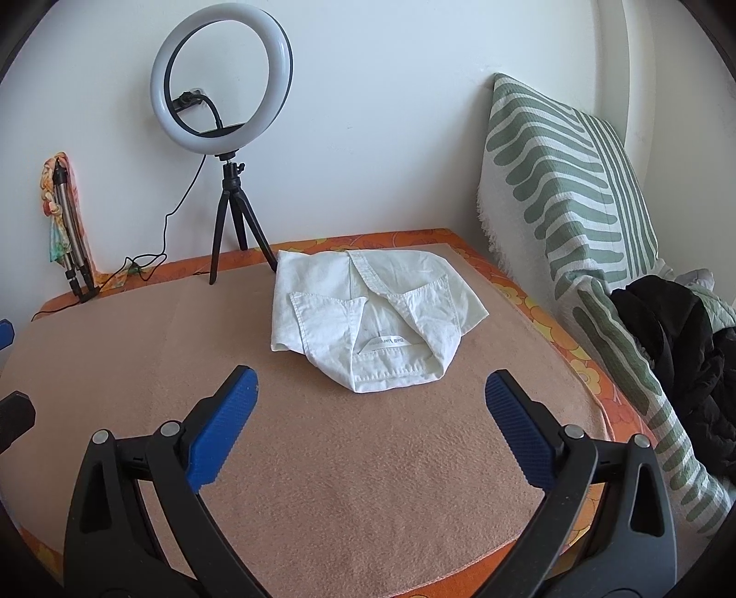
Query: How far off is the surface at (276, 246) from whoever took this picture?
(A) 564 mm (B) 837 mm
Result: (A) 564 mm
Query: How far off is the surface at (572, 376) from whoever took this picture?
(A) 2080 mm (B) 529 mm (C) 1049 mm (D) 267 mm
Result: (D) 267 mm
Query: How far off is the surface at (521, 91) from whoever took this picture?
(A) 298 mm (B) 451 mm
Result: (B) 451 mm
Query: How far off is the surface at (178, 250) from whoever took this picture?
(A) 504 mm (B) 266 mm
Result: (A) 504 mm
